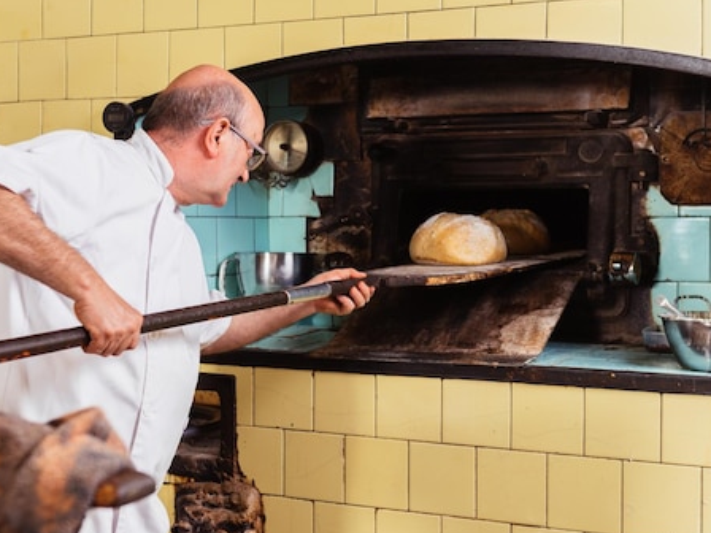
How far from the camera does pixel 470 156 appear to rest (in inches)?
108

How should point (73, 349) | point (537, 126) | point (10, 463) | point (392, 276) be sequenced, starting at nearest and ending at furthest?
point (10, 463)
point (73, 349)
point (392, 276)
point (537, 126)

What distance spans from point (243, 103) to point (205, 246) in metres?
1.00

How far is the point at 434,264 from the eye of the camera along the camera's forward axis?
255 cm

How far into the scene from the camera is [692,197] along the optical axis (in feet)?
8.20

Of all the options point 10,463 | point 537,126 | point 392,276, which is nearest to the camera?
point 10,463

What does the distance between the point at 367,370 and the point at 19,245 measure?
112 cm

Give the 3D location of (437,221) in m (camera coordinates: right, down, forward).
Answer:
(0.22, -0.12, 2.62)

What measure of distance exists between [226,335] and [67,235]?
58cm

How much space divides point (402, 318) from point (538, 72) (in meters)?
0.75

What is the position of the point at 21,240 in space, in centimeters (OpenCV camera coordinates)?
(-51, -4, 148)

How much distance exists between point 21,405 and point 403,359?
3.18ft

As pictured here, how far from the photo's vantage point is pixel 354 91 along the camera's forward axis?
108 inches

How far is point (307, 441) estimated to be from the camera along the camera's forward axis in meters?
2.49

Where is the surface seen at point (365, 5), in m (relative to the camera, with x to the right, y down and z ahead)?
(0.03, -0.67, 2.45)

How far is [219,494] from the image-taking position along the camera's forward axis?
8.47ft

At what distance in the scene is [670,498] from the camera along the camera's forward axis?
86.4 inches

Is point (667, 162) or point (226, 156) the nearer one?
point (226, 156)

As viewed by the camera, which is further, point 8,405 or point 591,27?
point 591,27

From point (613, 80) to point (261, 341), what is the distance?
1166 mm

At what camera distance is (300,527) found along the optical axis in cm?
251

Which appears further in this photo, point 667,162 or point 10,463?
point 667,162

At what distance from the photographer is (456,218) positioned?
2591 millimetres
